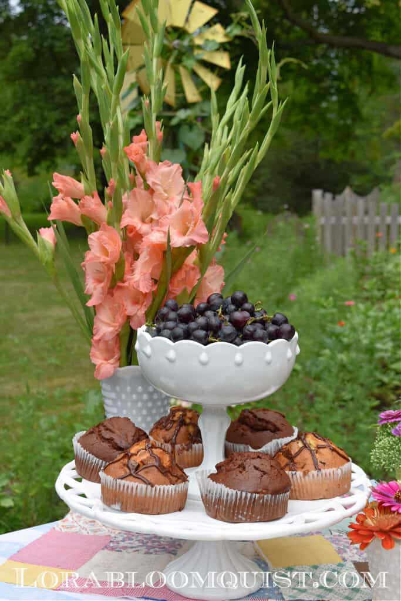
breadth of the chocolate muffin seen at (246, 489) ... 9.5 cm.
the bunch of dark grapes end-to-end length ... 15.1 cm.
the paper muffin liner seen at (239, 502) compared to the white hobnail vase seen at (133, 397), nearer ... The paper muffin liner.
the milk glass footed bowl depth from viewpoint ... 114.8 cm.
